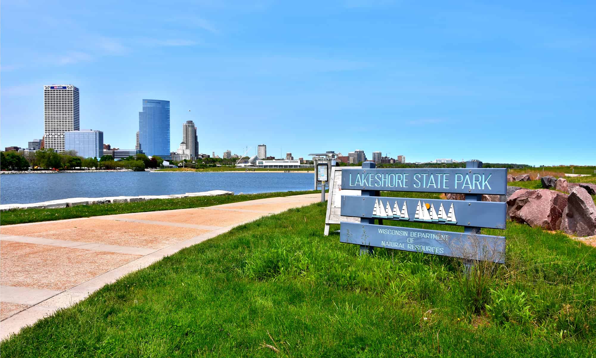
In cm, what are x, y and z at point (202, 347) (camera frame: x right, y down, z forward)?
(-86, 151, 332)

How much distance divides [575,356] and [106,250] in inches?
288

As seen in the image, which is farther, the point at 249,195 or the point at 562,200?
the point at 249,195

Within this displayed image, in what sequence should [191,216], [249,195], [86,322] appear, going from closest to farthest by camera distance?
[86,322], [191,216], [249,195]

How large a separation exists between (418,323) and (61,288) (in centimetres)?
462

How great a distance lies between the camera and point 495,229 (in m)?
8.09

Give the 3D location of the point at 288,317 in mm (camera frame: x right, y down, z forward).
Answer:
(-103, 1427, 3794)

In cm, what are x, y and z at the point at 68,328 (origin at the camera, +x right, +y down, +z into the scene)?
(-227, 148, 365)

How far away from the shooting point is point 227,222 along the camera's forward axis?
10764mm

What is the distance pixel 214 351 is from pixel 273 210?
10.4 metres

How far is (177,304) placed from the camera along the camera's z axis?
4.21 m

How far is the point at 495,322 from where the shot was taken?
3696mm

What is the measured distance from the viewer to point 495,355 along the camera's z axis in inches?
121

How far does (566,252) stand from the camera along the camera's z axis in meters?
6.34

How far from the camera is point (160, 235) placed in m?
8.78

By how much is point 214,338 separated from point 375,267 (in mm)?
2404

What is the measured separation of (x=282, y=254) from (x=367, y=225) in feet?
4.56

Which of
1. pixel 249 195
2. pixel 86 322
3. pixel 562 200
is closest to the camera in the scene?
pixel 86 322

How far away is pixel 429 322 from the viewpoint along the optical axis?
366cm

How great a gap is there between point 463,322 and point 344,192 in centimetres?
540

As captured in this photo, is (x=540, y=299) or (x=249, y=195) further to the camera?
(x=249, y=195)

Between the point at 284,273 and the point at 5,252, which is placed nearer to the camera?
the point at 284,273

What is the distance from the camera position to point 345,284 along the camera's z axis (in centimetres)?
471
